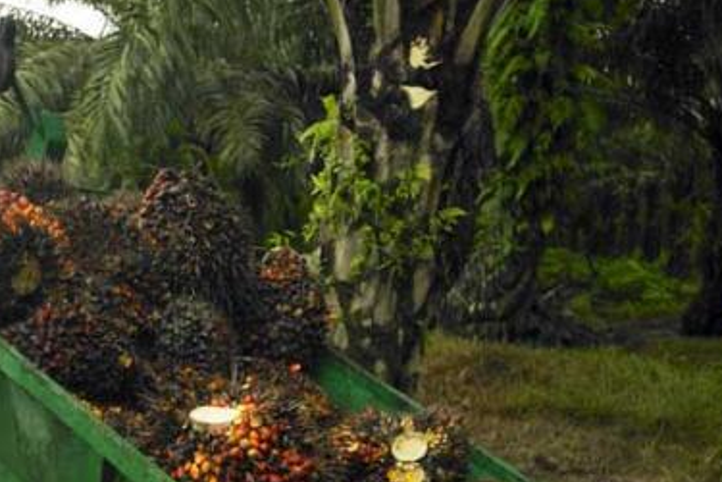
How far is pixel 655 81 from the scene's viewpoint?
1331 centimetres

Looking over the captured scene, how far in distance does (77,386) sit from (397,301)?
2.85 meters

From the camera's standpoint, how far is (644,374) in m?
9.90

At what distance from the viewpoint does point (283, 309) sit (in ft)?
12.1

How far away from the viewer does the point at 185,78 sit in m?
13.3

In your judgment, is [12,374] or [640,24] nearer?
[12,374]

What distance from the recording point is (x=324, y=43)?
13.8 meters

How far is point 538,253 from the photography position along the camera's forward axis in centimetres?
1151

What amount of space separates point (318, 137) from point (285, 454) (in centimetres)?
321

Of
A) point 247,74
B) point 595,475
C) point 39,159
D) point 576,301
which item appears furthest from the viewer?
point 576,301

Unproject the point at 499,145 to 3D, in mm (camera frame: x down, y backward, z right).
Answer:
(-767, -9889, 1114)

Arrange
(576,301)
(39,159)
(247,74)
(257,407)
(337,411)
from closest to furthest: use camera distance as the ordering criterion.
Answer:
1. (257,407)
2. (337,411)
3. (39,159)
4. (247,74)
5. (576,301)

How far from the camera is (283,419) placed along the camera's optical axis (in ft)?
9.29

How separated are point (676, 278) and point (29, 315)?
21.1m

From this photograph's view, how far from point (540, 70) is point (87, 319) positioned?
22.2 feet

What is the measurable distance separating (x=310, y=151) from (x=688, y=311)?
9.58m

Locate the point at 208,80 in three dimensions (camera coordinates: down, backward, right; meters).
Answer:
(-1.98, -14.51, -1.90)

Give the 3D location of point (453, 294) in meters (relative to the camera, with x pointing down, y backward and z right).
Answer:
(0.57, -12.56, 0.96)

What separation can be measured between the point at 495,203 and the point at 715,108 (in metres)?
4.89

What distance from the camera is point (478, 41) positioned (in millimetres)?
5724

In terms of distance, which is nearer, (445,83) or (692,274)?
(445,83)

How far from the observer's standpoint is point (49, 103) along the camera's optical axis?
15.6 meters

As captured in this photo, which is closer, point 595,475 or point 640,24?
point 595,475
